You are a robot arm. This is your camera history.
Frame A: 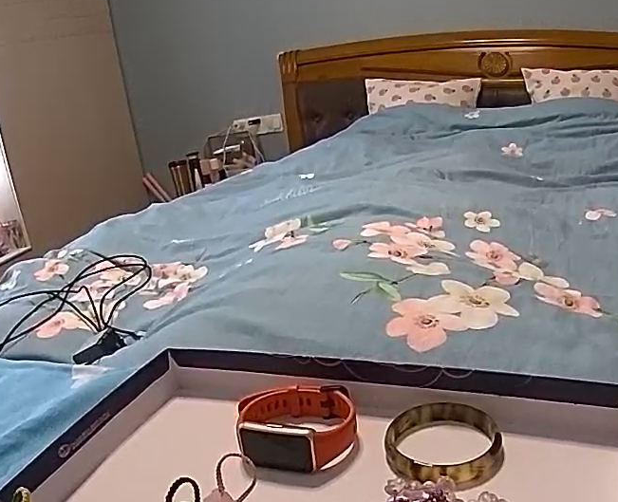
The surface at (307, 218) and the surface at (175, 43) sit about 7 feet from each other.
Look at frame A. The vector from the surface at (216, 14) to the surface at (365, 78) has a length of 3 feet.
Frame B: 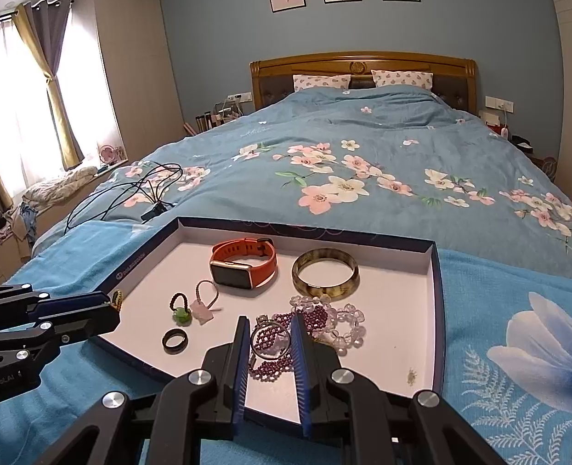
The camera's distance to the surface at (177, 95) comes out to 8 feet.
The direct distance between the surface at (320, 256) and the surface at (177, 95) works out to 10 feet.
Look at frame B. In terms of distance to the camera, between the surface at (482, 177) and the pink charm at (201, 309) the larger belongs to the surface at (482, 177).
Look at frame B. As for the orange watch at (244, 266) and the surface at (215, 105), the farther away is the surface at (215, 105).
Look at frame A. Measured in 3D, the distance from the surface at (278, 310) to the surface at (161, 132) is 8 feet.
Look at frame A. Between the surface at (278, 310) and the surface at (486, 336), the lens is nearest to the surface at (486, 336).
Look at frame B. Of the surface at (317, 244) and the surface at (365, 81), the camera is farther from the surface at (365, 81).
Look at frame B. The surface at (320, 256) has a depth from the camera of 1 foot.
